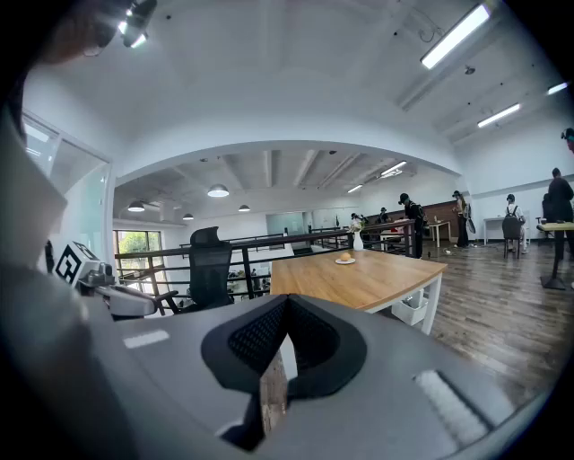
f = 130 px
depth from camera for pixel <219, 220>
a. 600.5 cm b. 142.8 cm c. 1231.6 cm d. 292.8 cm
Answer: a.
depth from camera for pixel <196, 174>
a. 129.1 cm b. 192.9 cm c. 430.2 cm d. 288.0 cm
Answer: c.
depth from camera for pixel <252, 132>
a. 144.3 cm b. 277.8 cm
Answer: a.
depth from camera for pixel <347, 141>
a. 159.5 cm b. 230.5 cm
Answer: a.
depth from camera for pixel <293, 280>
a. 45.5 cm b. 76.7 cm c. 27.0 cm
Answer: b.
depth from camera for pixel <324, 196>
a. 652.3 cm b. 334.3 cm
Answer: a.
